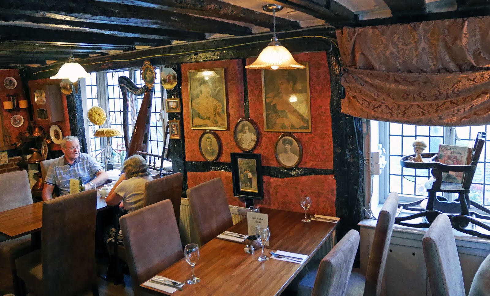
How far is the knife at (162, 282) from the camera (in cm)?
220.9
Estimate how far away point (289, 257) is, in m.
2.477
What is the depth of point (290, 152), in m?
3.402
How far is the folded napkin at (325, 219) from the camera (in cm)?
317.1
